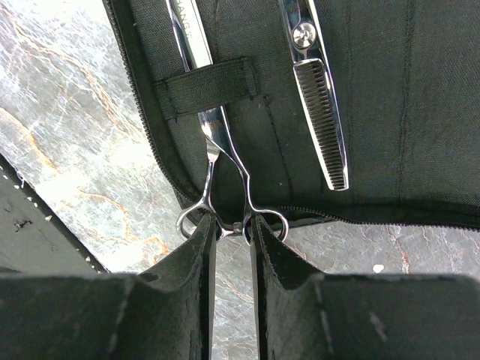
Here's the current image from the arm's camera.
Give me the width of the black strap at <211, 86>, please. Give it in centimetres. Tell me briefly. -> Width-wise, the black strap at <211, 86> comes in at 1.5 centimetres.
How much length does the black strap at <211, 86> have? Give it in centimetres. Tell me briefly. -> In real life, the black strap at <211, 86> is about 4.0 centimetres long.
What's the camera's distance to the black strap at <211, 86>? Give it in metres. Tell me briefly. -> The estimated depth of the black strap at <211, 86> from the camera is 0.115 metres.
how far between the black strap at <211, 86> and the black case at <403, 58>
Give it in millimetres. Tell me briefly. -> From the black strap at <211, 86> to the black case at <403, 58> it is 81 millimetres.
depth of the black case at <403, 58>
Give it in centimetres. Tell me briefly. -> From the viewpoint of this photo, the black case at <403, 58> is 12.0 centimetres away.
